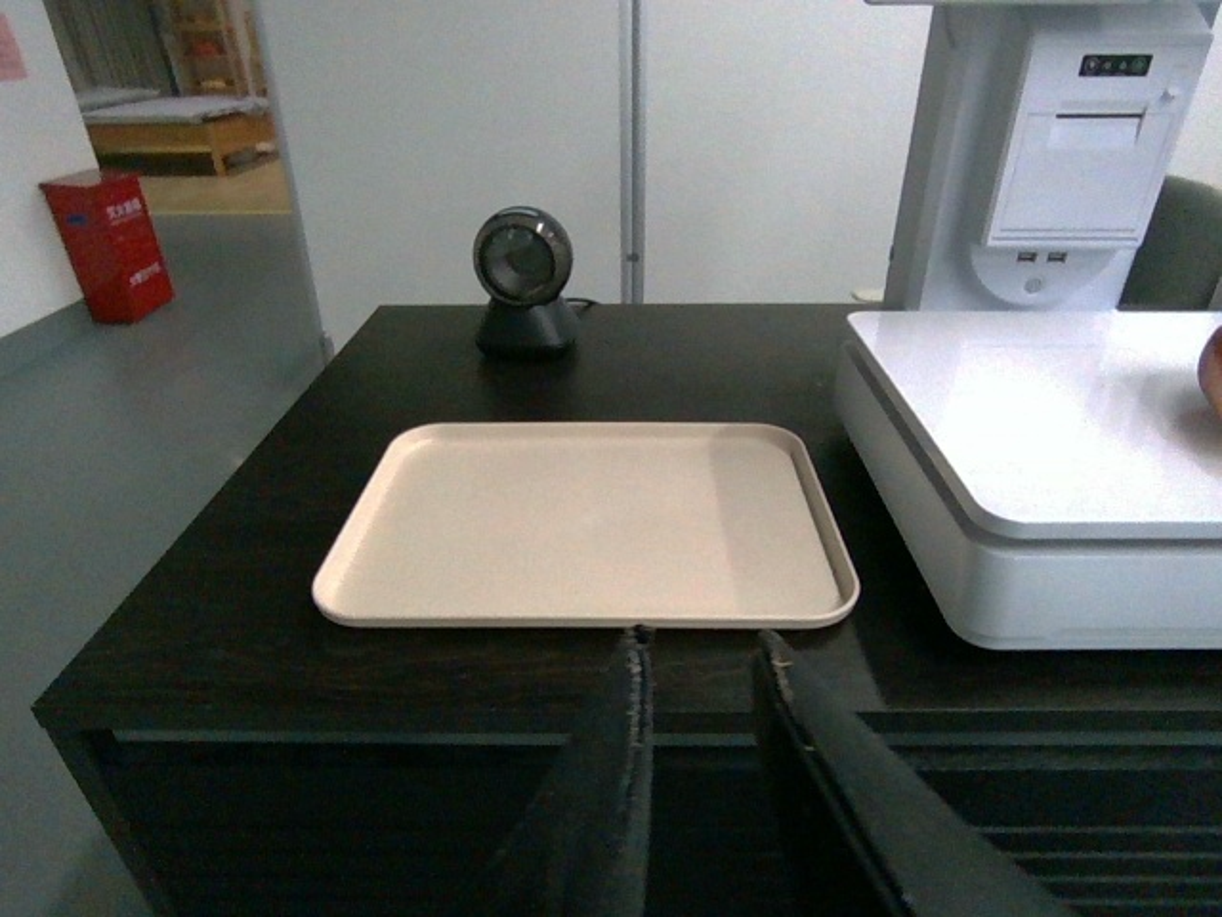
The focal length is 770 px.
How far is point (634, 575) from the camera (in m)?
0.45
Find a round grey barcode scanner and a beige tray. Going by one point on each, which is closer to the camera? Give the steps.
Round grey barcode scanner: pixel (524, 249), depth ≈ 70.1 cm
Beige tray: pixel (482, 524), depth ≈ 49.8 cm
Compare the depths: 49.8 < 70.1
Answer: beige tray
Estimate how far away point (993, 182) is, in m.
0.58
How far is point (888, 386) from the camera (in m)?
0.47
